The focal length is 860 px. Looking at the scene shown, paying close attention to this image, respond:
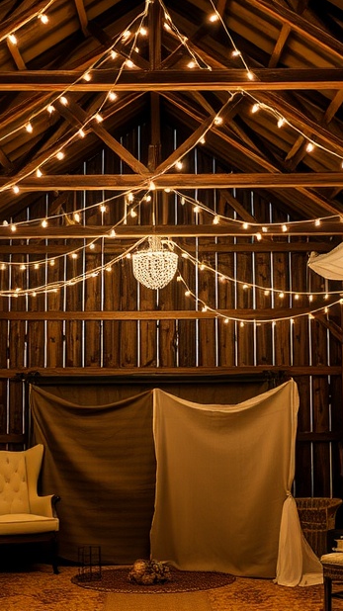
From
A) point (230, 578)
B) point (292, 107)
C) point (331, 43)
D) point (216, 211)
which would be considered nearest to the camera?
point (331, 43)

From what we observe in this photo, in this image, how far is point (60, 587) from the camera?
7969 millimetres

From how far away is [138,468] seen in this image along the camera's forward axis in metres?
9.39

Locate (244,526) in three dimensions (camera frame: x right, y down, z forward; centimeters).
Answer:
(74, 225, 882)

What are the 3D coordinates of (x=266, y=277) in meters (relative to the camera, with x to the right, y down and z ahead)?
(1.12, -0.33, 10.29)

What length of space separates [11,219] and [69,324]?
1.44 meters

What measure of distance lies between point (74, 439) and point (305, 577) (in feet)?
9.43

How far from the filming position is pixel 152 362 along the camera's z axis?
10127mm

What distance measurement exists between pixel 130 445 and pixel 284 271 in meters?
2.76

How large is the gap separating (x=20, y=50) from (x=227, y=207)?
3794mm

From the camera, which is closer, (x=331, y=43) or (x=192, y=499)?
(x=331, y=43)

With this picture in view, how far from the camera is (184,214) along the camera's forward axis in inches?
409

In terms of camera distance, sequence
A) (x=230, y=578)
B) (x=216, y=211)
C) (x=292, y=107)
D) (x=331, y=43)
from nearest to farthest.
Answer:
(x=331, y=43) → (x=292, y=107) → (x=230, y=578) → (x=216, y=211)

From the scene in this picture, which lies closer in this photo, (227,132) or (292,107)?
(292,107)

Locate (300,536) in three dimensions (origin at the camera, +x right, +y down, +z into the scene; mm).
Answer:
(1233, 2200, 8288)

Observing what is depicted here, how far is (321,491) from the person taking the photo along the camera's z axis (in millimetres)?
9941

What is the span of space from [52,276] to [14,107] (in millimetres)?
3423

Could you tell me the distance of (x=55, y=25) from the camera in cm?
729

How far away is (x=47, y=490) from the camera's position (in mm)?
9349

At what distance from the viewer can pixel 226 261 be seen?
33.9 ft

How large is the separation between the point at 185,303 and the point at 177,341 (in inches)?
18.3

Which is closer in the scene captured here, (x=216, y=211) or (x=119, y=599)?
(x=119, y=599)

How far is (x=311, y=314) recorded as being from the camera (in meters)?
9.92
